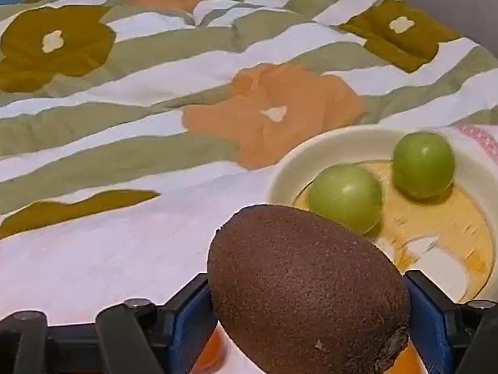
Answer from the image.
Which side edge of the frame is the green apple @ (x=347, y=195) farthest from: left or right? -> left
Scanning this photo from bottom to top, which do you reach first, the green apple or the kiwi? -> the kiwi
